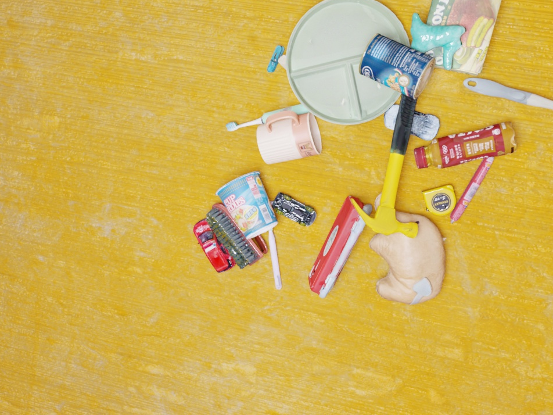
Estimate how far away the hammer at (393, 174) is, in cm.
96.3
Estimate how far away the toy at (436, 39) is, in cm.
90.4
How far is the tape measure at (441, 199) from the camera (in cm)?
101.3
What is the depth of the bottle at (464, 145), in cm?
97.0
